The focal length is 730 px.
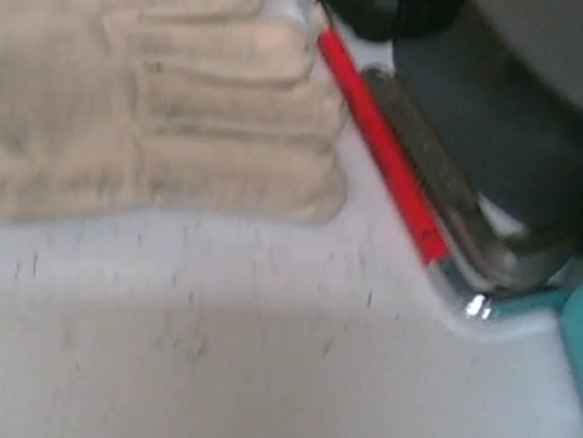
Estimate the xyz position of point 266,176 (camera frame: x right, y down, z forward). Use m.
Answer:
(-0.009, -0.015, 0.267)

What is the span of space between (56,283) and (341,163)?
129mm

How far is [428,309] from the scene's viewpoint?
0.279 metres

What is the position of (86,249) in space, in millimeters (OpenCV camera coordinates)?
(-71, 11, 249)

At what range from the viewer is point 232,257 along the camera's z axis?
0.871 ft

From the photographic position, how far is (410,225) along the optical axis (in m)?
0.295

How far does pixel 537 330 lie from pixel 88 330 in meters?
0.173

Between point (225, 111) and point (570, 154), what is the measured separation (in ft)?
0.566

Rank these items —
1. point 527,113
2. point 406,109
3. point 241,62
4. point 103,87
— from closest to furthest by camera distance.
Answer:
point 103,87 < point 241,62 < point 406,109 < point 527,113

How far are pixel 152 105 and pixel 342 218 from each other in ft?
0.284

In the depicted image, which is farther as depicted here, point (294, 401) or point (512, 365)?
point (512, 365)

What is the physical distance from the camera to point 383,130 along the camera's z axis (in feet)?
1.036

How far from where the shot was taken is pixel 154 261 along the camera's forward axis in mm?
255

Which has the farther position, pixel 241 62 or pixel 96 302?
pixel 241 62

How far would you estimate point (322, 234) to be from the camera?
11.20 inches

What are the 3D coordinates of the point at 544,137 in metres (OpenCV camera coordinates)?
(0.119, -0.038, 0.350)

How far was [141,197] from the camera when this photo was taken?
245 mm

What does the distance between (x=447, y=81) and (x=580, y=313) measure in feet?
0.432

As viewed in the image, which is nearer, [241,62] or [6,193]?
[6,193]

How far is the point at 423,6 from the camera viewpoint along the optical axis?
35.3 cm

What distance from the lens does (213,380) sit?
23.6cm

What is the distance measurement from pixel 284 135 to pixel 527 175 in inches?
4.73

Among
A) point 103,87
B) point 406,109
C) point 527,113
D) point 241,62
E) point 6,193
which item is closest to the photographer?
point 6,193
